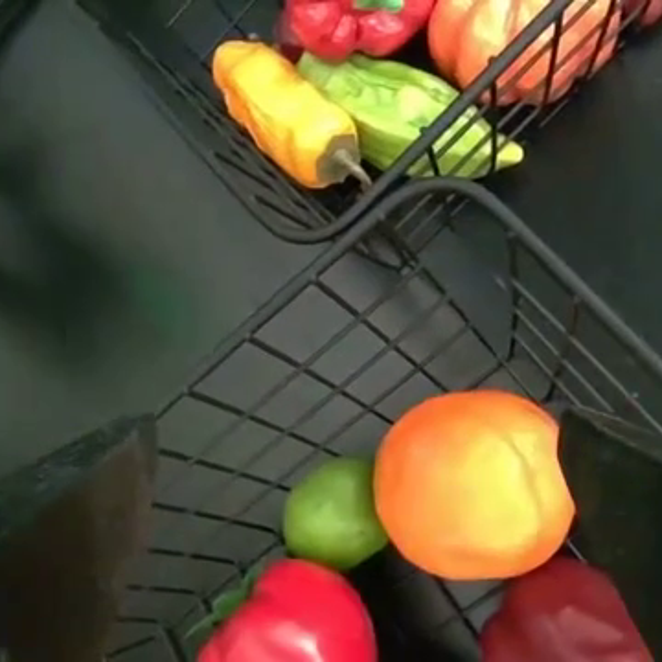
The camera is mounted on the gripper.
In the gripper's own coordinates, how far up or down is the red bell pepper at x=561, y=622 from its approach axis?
0.105 m down

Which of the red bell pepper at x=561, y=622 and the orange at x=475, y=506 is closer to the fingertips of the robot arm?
the orange

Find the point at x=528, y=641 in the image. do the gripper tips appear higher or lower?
higher

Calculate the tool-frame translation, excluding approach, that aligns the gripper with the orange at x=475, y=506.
0.046 m right; 0.073 m down

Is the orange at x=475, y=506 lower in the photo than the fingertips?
yes

